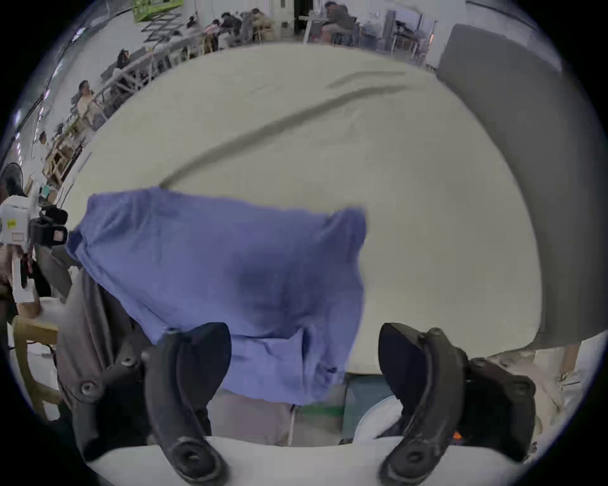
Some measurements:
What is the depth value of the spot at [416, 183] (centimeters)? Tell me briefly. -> Measured from the camera, the spot at [416, 183] is 23.9 centimeters away.
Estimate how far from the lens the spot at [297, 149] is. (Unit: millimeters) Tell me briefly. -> The range from the camera to the spot at [297, 149] is 249 millimeters.
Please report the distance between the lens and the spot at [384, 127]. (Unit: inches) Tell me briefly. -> The spot at [384, 127] appears at a camera distance of 10.9 inches.
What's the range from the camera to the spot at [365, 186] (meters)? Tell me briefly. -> The spot at [365, 186] lies at roughly 0.241 meters from the camera.
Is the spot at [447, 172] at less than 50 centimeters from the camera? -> yes
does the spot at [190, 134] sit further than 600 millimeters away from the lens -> no
